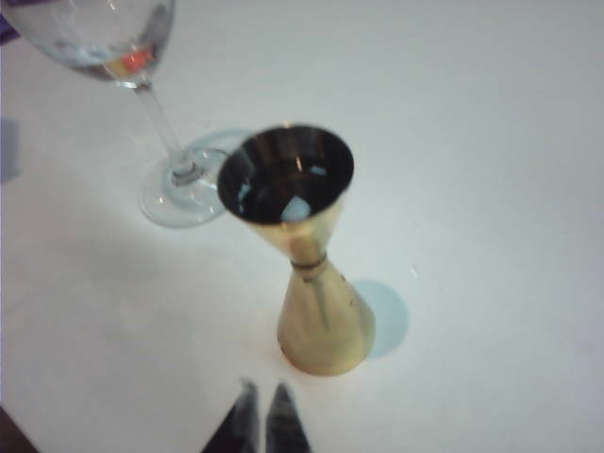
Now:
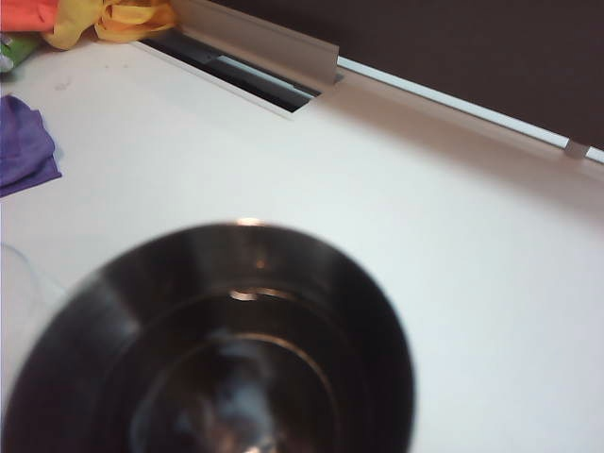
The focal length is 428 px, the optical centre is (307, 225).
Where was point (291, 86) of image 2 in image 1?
out of view
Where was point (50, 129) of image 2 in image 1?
out of view
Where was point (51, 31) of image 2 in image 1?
out of view
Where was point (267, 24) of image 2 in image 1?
out of view
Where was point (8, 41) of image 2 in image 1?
out of view
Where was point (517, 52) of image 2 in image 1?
out of view
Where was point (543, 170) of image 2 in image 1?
out of view
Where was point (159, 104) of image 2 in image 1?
out of view
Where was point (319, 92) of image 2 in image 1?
out of view
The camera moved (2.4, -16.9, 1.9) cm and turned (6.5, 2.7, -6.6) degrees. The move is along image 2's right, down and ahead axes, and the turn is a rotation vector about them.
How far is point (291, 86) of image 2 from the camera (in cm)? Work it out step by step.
In image 1: out of view, so can't triangulate
Depth: about 62.7 cm
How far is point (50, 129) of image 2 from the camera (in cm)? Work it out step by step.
In image 1: out of view, so can't triangulate
Depth: about 55.9 cm
